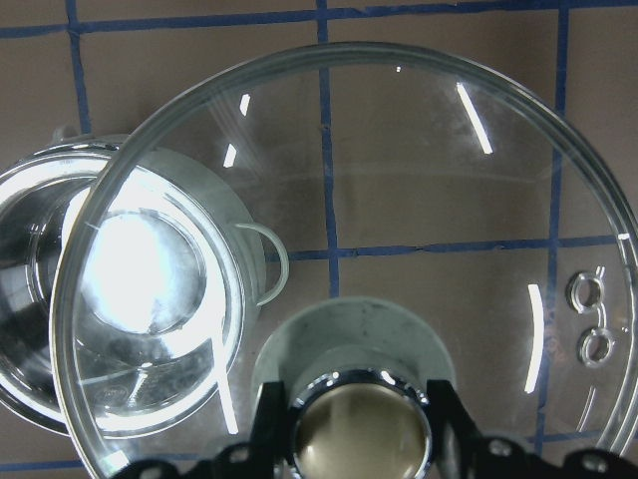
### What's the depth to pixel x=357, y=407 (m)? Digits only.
0.132

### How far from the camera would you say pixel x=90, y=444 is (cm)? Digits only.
19.5

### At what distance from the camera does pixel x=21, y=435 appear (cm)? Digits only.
53.3

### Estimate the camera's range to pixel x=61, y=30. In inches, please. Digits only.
17.5

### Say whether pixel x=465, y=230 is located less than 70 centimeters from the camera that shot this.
Yes

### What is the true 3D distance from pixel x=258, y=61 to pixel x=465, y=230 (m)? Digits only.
0.363

